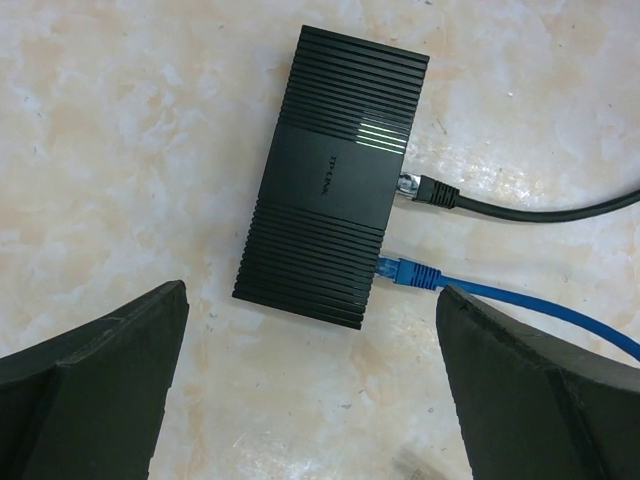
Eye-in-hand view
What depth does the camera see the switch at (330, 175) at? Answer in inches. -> 8in.
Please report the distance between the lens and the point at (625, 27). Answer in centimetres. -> 24cm.
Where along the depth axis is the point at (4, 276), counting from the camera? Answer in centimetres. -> 23cm.
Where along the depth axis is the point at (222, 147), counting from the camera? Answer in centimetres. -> 24cm.
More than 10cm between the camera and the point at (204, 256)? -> Yes.
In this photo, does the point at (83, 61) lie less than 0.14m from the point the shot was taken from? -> No.
